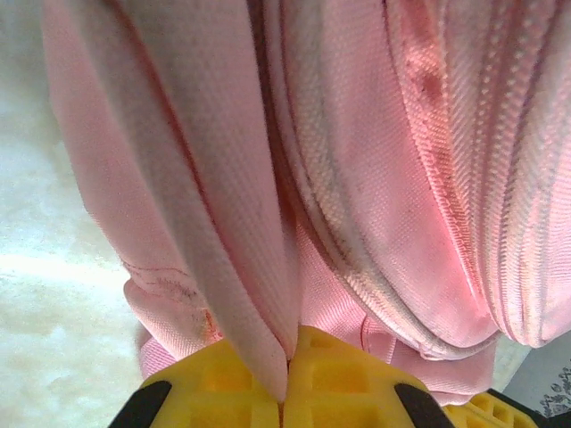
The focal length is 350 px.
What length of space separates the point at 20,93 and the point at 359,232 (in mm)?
113

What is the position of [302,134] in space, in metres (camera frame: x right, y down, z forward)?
(0.005, -0.017, 0.072)

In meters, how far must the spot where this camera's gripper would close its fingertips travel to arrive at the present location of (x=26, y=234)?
0.102

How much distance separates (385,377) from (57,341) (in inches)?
5.64

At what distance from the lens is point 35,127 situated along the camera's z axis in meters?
0.115

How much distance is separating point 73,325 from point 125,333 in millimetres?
23

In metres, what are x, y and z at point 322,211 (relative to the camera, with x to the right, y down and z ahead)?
(0.010, -0.001, 0.081)

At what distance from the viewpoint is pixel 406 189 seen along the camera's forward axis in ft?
0.296

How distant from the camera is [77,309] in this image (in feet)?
0.483

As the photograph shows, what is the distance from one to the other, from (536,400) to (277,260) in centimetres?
80.6

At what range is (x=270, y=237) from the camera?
66mm

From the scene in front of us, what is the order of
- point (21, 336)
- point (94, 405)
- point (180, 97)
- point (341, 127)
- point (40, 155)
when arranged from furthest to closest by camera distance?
point (94, 405)
point (21, 336)
point (40, 155)
point (341, 127)
point (180, 97)

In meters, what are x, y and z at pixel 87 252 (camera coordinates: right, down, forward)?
(-0.077, 0.014, 0.140)

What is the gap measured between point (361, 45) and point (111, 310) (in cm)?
14.7

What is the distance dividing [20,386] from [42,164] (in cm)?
9.8

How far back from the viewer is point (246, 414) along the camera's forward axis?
0.192ft

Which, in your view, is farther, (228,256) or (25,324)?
(25,324)

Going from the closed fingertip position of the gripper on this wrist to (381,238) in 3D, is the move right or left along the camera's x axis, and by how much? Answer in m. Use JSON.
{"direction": "right", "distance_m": 0.025}

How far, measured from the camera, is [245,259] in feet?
0.209

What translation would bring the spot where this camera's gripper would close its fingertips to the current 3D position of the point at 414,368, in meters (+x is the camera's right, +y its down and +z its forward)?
(0.053, 0.026, 0.045)

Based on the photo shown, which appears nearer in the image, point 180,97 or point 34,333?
point 180,97

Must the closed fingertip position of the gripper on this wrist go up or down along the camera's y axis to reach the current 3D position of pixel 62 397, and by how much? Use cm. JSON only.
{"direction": "down", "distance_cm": 4.9}

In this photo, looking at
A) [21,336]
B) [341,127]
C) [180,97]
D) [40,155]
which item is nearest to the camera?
[180,97]

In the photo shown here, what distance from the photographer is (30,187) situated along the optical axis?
12.1 centimetres

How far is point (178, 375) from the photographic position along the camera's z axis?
0.066m

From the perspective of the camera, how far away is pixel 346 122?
74 millimetres
